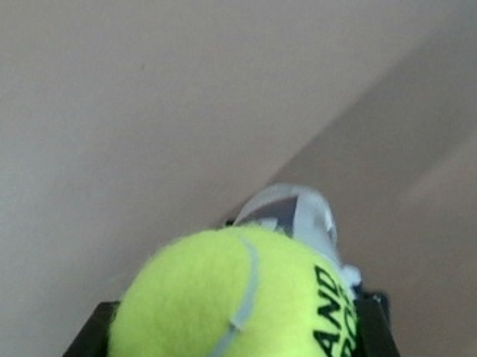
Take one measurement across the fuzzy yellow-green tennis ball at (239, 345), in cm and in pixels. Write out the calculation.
Physical span ~ 5.7 cm
Endpoints: (109, 345), (357, 345)
Span in pixels = 357 - 109 = 248 px
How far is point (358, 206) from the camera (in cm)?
43.2
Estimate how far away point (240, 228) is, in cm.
14.5
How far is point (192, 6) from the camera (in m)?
0.406
